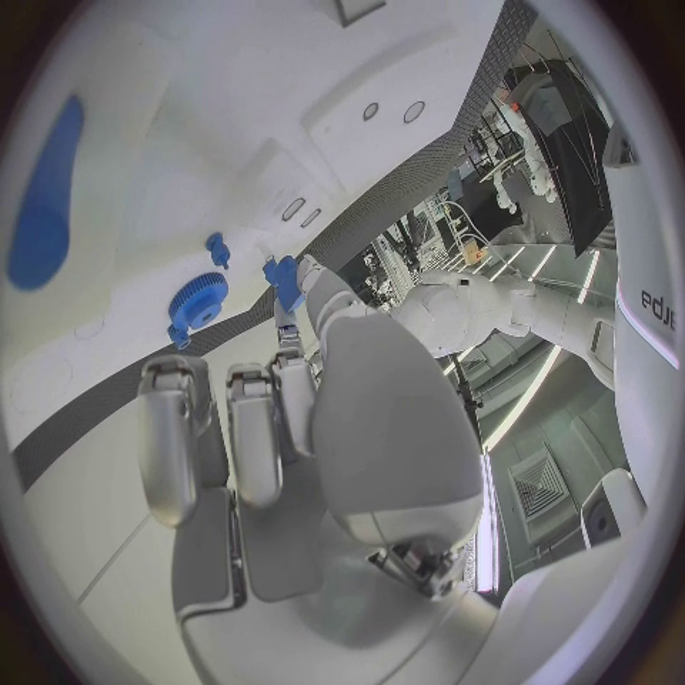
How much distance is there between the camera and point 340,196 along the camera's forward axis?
0.190 metres

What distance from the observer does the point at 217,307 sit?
16.7 centimetres

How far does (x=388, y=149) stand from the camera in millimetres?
149

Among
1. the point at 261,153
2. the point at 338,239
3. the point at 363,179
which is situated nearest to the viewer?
the point at 261,153

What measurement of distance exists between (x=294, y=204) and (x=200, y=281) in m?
0.097

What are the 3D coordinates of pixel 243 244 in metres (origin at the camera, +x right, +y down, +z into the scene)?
(-0.083, -0.071, 0.153)

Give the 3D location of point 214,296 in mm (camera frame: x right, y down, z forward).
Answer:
(-116, -36, 160)

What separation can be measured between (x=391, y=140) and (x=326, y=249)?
0.234 metres

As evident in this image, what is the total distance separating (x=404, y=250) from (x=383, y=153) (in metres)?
0.639

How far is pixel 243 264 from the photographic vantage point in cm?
18.5

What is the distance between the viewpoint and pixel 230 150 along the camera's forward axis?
0.070 meters

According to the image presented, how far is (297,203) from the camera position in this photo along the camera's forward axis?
5.87 inches

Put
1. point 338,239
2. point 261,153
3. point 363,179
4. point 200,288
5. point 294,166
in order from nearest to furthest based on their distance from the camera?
1. point 261,153
2. point 294,166
3. point 200,288
4. point 363,179
5. point 338,239

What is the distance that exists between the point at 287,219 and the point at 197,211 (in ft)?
0.293

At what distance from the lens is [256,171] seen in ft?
0.305

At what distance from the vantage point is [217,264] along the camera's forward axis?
12.2 centimetres

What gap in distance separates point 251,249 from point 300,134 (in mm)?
106

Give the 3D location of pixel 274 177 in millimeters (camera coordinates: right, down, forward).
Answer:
(-41, -88, 107)

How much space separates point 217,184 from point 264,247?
0.105m

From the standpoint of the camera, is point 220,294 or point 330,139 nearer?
point 330,139

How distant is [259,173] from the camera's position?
0.095 metres

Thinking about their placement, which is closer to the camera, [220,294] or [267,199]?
[267,199]
